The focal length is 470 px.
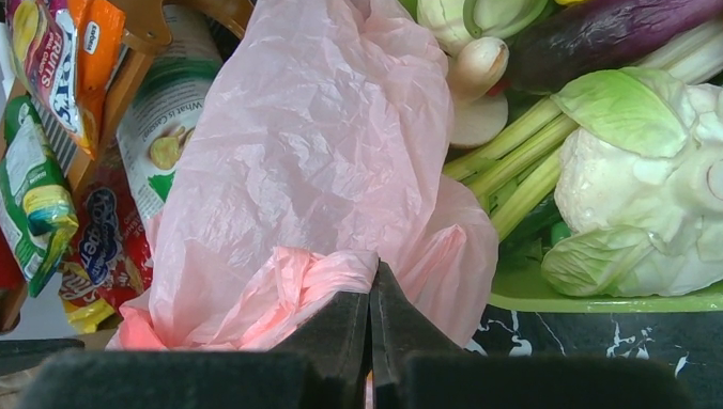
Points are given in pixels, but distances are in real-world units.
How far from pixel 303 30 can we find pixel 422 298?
0.493ft

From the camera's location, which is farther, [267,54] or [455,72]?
[455,72]

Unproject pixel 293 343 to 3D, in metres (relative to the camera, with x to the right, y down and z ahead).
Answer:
(-0.012, 0.025, 0.083)

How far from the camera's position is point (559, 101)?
25.0cm

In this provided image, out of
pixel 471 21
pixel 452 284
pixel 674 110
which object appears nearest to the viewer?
pixel 452 284

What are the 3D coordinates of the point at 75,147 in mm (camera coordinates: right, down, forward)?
(-260, -52, 428)

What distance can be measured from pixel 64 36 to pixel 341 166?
289 mm

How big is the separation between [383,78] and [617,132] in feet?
0.383

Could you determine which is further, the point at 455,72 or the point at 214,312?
the point at 455,72

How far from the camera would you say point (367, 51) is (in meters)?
0.230

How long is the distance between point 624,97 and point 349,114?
0.133 metres

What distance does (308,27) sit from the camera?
0.789ft

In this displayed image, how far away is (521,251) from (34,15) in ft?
1.387

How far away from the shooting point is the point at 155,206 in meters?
0.455

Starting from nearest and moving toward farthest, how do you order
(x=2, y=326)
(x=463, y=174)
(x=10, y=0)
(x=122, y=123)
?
(x=463, y=174) < (x=10, y=0) < (x=122, y=123) < (x=2, y=326)

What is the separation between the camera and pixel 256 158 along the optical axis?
0.665ft

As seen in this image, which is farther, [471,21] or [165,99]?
[165,99]

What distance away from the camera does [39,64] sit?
1.245 ft

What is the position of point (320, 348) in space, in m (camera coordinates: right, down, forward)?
(-0.007, 0.025, 0.079)

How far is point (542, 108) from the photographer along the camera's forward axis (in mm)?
297

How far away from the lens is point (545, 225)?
0.320m

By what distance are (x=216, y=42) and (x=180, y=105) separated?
11.4 centimetres

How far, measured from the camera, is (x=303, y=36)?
237mm
